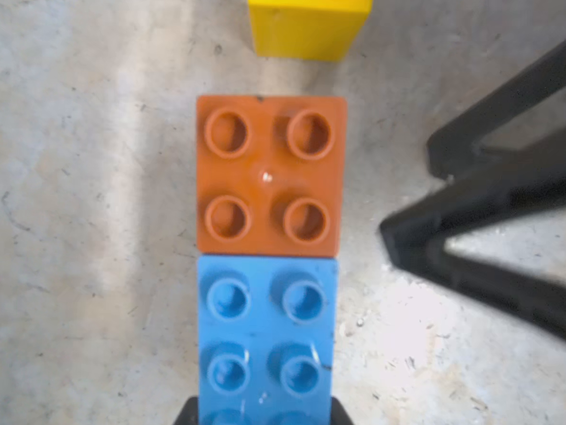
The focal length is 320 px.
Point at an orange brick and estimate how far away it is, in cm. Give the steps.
Pixel: (268, 141)
Edges: (197, 174), (342, 177)
Apparent size = √((342 − 197)² + (177 − 174)²) = 145 px
Real size ≈ 2.9 cm
Depth = focal length × real size ÷ apparent size = 320 × 2.9 ÷ 145 = 6.4 cm
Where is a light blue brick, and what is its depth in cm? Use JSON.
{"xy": [265, 305], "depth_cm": 6.7}
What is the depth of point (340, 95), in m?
0.114
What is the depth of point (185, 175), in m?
0.121
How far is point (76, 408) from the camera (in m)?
0.138
